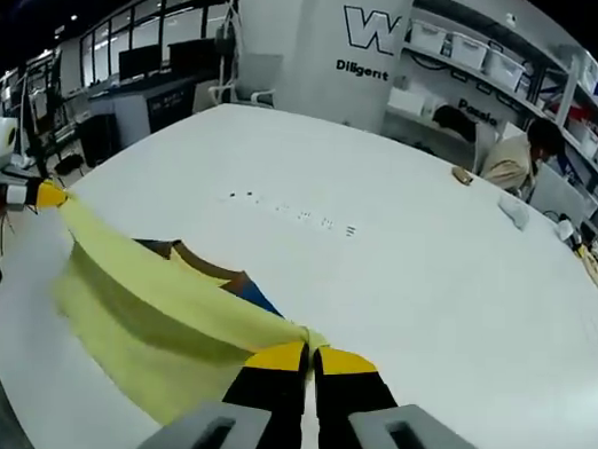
1. what depth is point x=344, y=63 at
Use m. Leave out the unit.
1.990
2. What depth would a depth sensor at the camera report for the brown template seen at x=203, y=265? Use m. Leave out the unit.
0.311
3. How big is the depth gap between point x=260, y=49 and point x=285, y=136? Use m. Leave out the unit.
1.180
4. Tell me the distance from the viewpoint to point x=307, y=234. Use m. Leave out the unit.
0.389
5. Find the distance between point x=477, y=407 and the camera. Use m. Leave out the unit.
0.178
